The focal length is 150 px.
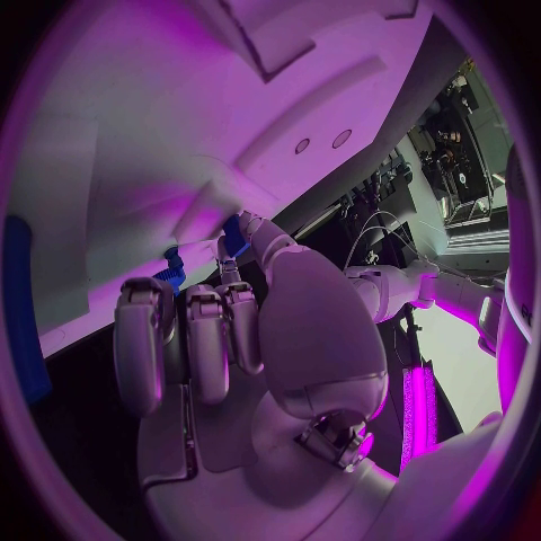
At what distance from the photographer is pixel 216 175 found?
83 mm

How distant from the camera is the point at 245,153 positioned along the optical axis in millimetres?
81

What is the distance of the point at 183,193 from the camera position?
0.08m

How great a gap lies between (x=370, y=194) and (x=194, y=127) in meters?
0.81

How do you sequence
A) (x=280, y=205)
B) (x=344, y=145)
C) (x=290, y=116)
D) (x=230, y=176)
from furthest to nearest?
(x=280, y=205), (x=344, y=145), (x=230, y=176), (x=290, y=116)

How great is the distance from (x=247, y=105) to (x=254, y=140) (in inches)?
0.90

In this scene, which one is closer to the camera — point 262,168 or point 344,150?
point 262,168

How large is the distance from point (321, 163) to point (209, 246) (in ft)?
0.49

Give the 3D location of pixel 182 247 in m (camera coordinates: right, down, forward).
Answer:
(-0.081, -0.018, 0.132)

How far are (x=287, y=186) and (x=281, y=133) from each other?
0.07 meters

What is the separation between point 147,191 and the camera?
0.185 ft

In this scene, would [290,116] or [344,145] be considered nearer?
[290,116]

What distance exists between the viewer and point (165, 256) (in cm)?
12.0

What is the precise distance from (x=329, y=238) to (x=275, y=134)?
2.52 meters

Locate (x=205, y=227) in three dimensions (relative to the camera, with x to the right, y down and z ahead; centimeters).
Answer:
(-4.9, -2.8, 11.5)

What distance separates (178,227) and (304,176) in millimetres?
129

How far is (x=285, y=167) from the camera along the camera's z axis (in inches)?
4.28

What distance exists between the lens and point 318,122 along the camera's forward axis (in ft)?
0.25

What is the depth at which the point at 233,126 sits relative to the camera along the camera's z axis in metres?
0.06

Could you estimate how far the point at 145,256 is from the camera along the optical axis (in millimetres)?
99

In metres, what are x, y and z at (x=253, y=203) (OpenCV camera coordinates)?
(-0.013, -0.051, 0.137)

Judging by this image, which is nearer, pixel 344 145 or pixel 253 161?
pixel 253 161

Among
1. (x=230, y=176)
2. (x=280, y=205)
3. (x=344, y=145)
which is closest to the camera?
(x=230, y=176)
